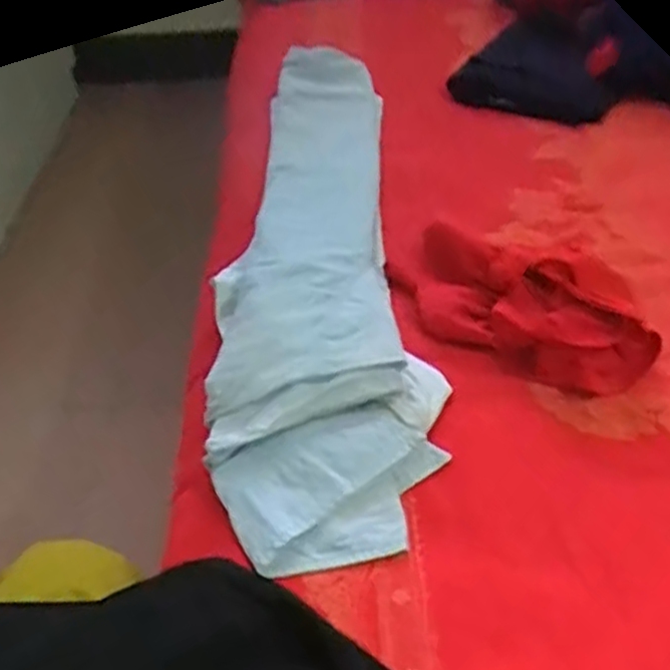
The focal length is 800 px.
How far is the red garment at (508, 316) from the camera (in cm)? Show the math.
Edges: (387, 260), (654, 363)
Actual span ≈ 22.4 cm
Span in the image = √((654 − 387)² + (363 − 260)²) = 286 px
Distance = focal length × actual span ÷ span in the image = 800 × 22.4 ÷ 286 = 62.7 cm
